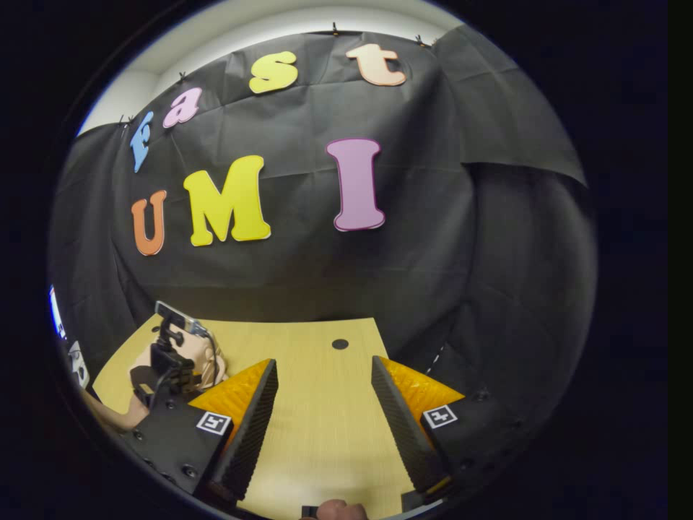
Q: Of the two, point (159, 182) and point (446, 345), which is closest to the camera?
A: point (159, 182)
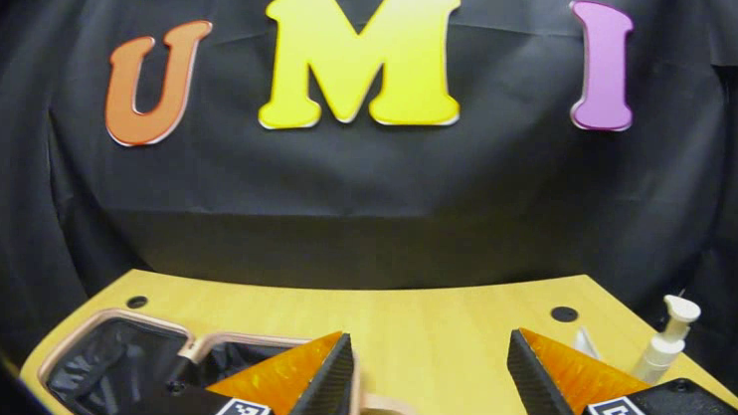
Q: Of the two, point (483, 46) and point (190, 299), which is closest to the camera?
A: point (483, 46)
